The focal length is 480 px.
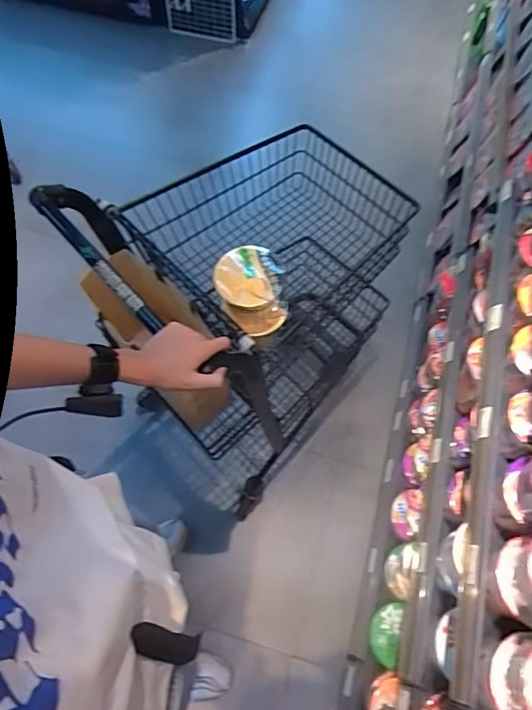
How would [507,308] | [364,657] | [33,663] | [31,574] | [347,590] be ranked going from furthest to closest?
[347,590]
[364,657]
[507,308]
[31,574]
[33,663]

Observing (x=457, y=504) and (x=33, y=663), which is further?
(x=457, y=504)

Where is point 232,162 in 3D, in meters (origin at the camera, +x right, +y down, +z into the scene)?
(-0.074, -0.429, 1.081)

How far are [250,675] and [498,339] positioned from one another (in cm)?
112.8

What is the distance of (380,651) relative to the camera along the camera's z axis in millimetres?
1153

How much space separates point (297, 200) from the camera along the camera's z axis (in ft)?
4.21

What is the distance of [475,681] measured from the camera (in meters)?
0.76

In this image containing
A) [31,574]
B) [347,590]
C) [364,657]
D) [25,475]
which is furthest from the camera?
[347,590]

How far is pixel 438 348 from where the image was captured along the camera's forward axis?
1.47 m

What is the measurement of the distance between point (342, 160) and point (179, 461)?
1.05 metres

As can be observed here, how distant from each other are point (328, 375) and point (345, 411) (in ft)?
0.61

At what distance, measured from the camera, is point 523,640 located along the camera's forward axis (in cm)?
67.7

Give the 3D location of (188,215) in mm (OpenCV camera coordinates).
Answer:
(-178, -319, 1107)

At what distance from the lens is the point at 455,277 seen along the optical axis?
155.5 cm

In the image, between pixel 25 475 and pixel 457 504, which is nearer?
pixel 25 475

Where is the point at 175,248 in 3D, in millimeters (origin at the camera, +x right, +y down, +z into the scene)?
(-216, -253, 1156)

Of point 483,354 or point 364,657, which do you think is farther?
point 364,657

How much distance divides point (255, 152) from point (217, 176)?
113mm

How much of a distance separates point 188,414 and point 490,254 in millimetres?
980

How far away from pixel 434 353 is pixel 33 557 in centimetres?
129.0

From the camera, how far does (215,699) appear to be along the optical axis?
1.33 meters

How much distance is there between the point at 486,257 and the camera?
1411mm

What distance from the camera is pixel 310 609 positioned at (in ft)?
4.65
